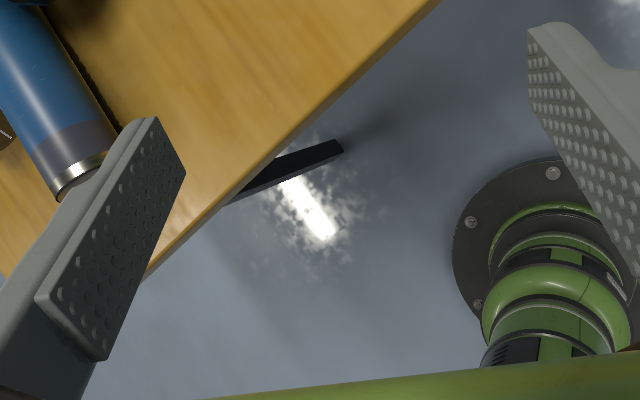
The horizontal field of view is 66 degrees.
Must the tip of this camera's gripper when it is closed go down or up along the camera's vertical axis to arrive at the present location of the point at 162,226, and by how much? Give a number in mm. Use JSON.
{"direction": "down", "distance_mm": 34}

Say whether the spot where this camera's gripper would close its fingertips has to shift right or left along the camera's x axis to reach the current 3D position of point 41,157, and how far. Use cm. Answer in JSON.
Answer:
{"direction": "left", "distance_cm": 22.4}

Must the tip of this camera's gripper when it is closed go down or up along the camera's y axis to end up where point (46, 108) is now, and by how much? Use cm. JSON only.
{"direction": "up", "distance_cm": 4.5}

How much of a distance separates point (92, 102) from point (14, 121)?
0.196 ft

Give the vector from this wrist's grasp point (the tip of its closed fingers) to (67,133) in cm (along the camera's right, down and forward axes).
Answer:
(-20.3, -2.6, 24.4)

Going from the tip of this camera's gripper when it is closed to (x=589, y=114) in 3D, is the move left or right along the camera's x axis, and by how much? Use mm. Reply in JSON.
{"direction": "right", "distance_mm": 47}

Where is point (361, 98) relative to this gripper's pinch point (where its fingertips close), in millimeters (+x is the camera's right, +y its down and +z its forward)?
(89, -204, 979)

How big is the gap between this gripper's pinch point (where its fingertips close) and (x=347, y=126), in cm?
102.3

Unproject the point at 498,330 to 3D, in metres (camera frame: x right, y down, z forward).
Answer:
(0.240, 0.175, 0.664)

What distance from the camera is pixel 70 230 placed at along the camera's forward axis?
10.8 centimetres

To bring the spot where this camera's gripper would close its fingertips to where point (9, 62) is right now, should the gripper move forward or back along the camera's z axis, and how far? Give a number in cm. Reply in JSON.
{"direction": "forward", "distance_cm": 24.5}

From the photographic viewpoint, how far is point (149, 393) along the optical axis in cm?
176.0

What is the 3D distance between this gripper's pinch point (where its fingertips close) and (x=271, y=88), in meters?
0.224

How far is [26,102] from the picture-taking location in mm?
387

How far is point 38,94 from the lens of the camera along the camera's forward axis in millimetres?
388

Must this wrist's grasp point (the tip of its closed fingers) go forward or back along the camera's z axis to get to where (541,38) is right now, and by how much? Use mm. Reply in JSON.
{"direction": "back", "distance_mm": 23}

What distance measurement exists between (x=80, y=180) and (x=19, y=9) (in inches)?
5.96

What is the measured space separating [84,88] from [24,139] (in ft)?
0.206

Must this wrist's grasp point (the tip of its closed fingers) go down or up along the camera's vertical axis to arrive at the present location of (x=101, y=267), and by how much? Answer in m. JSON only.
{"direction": "down", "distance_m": 0.041}

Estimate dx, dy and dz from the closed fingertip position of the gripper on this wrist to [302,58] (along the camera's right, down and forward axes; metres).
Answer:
(-0.017, -0.071, 0.197)
